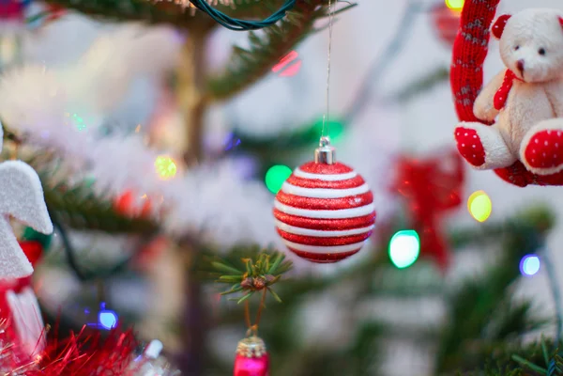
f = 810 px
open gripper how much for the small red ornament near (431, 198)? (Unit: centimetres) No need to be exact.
6 cm
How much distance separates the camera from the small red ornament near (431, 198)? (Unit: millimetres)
676 mm.
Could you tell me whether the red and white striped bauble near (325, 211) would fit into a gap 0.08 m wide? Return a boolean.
true
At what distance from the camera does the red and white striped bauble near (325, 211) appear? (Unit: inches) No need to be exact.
Depth: 18 in.
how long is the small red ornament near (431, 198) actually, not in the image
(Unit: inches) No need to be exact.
It's 4 in long.
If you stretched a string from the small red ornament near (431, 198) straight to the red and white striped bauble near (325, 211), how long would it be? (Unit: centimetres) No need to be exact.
About 25 cm.
